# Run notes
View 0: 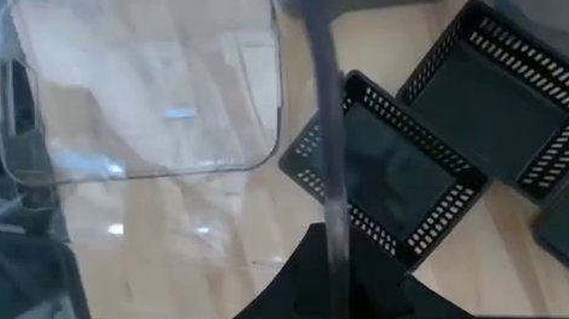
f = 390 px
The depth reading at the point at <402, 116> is 0.351 meters.
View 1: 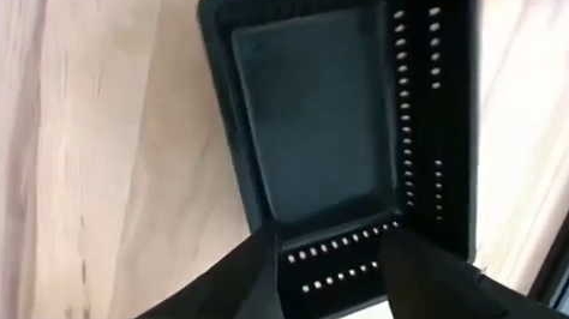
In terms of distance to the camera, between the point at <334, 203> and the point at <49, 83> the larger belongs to the point at <334, 203>.
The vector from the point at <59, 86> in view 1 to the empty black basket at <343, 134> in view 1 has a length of 0.148 meters.
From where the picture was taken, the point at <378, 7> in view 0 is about 0.401 meters away.
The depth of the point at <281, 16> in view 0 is 0.404 meters.
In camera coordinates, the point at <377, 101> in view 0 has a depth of 0.360 meters.
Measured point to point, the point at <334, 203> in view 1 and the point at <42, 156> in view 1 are 0.159 meters apart.
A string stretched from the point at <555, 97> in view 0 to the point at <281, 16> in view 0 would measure 0.277 meters.
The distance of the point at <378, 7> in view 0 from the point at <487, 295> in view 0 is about 0.310 meters.
